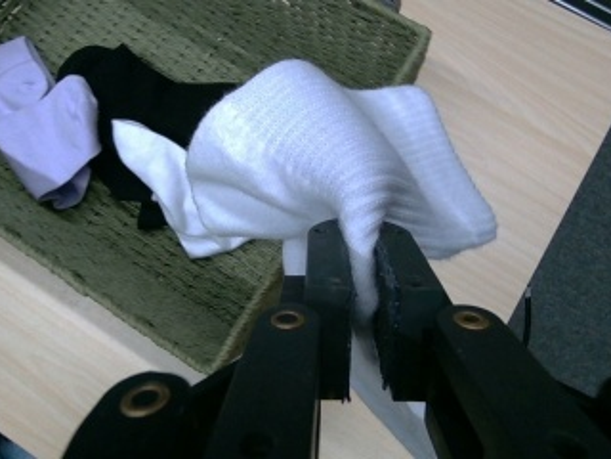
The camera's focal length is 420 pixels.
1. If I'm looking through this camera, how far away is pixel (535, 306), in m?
0.962 metres
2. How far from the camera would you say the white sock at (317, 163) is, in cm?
11.0 centimetres
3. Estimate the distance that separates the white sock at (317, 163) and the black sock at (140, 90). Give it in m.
0.327 metres
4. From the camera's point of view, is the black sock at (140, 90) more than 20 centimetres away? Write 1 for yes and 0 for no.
1
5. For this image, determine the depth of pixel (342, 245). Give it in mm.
95 millimetres
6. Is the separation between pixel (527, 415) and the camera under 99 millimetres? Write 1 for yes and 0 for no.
1
